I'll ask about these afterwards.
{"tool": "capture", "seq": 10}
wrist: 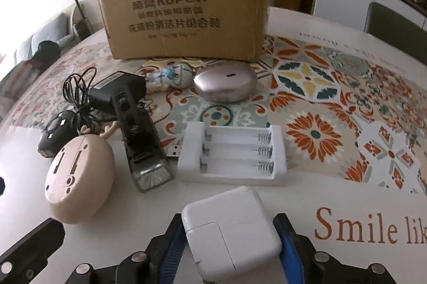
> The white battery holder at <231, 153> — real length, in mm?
74 mm.
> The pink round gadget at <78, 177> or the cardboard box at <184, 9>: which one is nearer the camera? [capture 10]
The pink round gadget.
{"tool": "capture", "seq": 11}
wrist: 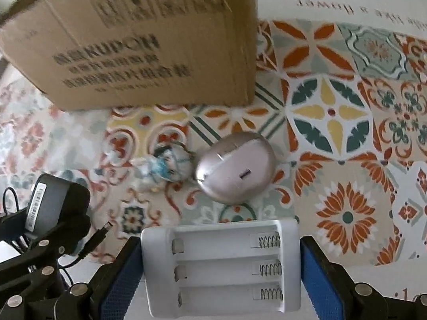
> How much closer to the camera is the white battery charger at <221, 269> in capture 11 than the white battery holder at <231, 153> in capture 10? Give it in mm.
37 mm.
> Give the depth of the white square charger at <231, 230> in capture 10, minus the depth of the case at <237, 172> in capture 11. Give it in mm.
-79 mm.
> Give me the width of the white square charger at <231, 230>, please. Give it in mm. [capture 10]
43 mm.
